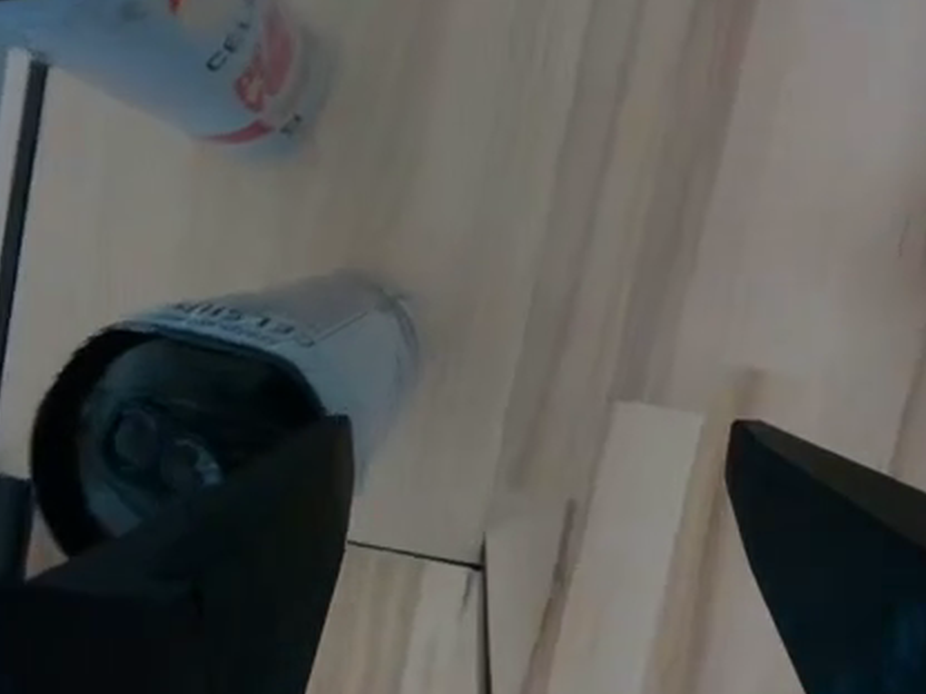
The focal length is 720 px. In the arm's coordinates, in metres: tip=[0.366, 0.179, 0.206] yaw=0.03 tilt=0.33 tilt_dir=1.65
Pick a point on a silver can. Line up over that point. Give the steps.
Silver can: at (223, 428)
Where the gripper would land: (528, 369)
Offset right in the picture ≈ -0.056 m
Offset up in the picture ≈ 0.004 m
Picture right, in the arm's axes = (cos(yaw), sin(yaw)) = (cos(0.03), sin(0.03)) = (1.000, 0.030)
Picture up, in the arm's axes = (-sin(yaw), cos(yaw)) = (-0.030, 1.000)
Move = offset right × picture right + offset up × picture up = -0.056 × (1.000, 0.030) + 0.004 × (-0.030, 1.000) = (-0.056, 0.002) m
New position = tip + move = (0.366, 0.179) + (-0.056, 0.002) = (0.310, 0.181) m
Distance to move = √((-0.056)² + 0.002²) = 0.056 m
Lined up already (within 0.02 m)? 0.056 ≥ 0.02, so no
